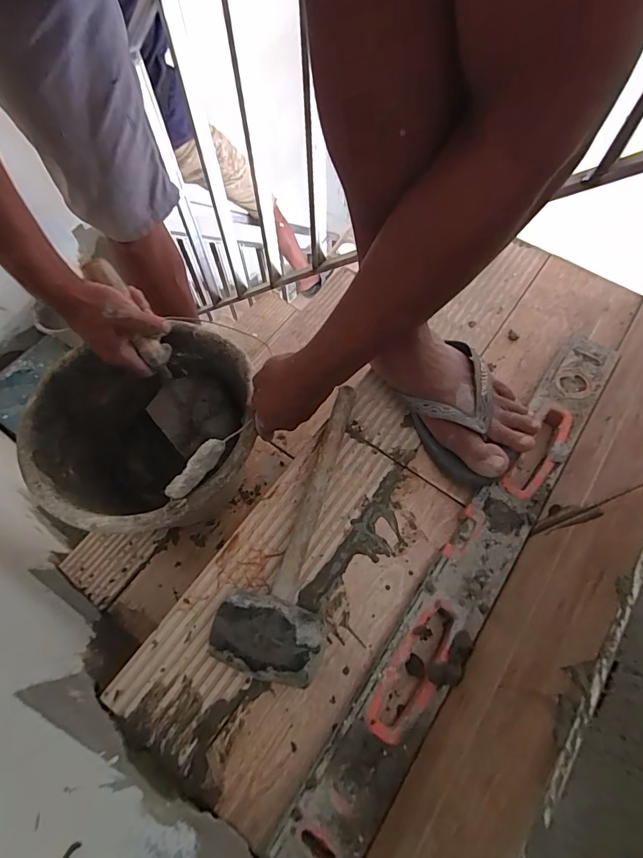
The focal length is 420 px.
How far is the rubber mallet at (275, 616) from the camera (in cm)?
40.7
